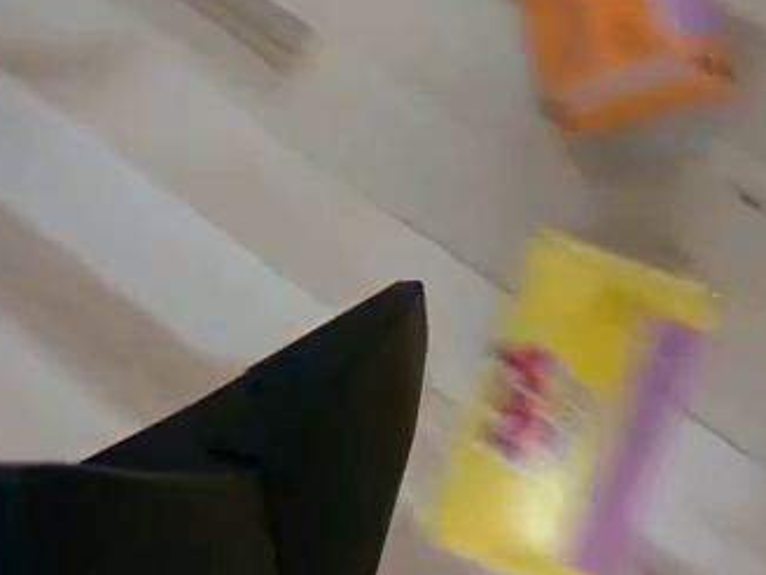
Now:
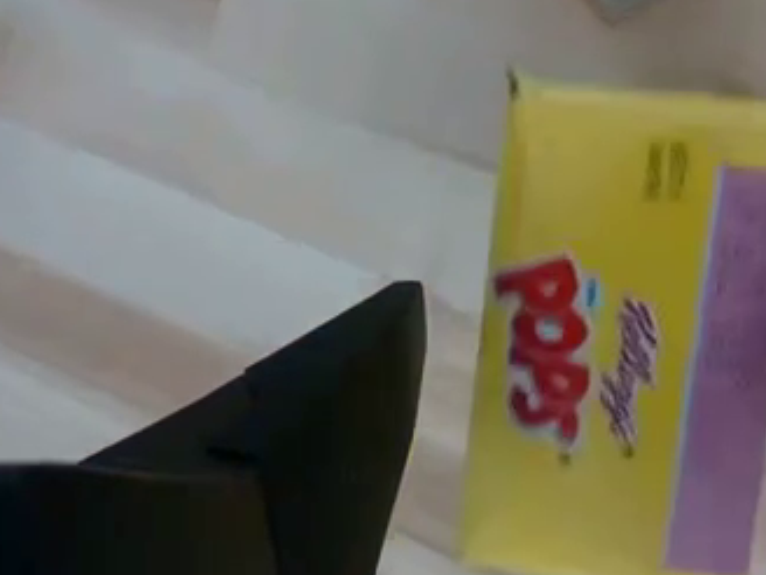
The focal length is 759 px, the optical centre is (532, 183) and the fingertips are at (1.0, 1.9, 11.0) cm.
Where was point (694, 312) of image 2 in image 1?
[619, 398]
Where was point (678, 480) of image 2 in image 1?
[588, 511]
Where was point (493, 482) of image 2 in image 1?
[476, 481]
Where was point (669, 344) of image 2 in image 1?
[598, 415]
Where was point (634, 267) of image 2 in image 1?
[587, 362]
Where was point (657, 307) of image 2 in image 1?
[597, 390]
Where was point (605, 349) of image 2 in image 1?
[569, 408]
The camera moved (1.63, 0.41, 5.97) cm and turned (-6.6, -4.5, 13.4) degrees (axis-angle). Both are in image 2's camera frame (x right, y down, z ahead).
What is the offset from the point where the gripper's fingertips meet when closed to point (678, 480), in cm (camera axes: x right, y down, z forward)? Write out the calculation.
Match in image 1: (588, 511)
Lens distortion: small
With the camera's turn undone = (588, 511) rotated by (6.6, 4.5, -13.4) degrees = (707, 388)
Parallax in y = 388 - 480 = -92 px
Pixels from centre = 388 - 183 = 205 px
Depth = (focal length * move down - pixels from centre * move ahead) / parallax = (759 * 0.41 - 205 * 5.97) / (-92) = (311.19 - 1223.85) / (-92) = -912.66 / (-92) = 9.9 cm
Right of the camera = (x - centre x) * depth / focal length = (678 - 532) * 9.9 / 759 = 1.9 cm
Down from the camera = (y - centre y) * depth / focal length = (480 - 183) * 9.9 / 759 = 3.9 cm
From the fingertips = (right, down, depth) - fingertips = (1.9, 3.9, 9.9) - (1.0, 1.9, 11.0) = (0.9, 2.0, -1.1) cm
Would the fingertips close on that exact spot? maybe
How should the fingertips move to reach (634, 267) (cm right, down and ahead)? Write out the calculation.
Match in image 1: (587, 362)
Lens distortion: small
With the camera's turn undone = (587, 362) rotated by (6.6, 4.5, -13.4) degrees = (675, 250)
Parallax in x = 675 - 634 = 41 px
Pixels from centre = 675 - 532 = 143 px
Depth = (focal length * move right - pixels from centre * move ahead) / parallax = (759 * 1.63 - 143 * 5.97) / 41 = (1237.17 - 853.71) / 41 = 383.46 / 41 = 9.4 cm
Right of the camera = (x - centre x) * depth / focal length = (634 - 532) * 9.4 / 759 = 1.3 cm
Down from the camera = (y - centre y) * depth / focal length = (267 - 183) * 9.4 / 759 = 1.0 cm
From the fingertips = (right, down, depth) - fingertips = (1.3, 1.0, 9.4) - (1.0, 1.9, 11.0) = (0.3, -0.9, -1.6) cm
Would the fingertips close on that exact spot? maybe
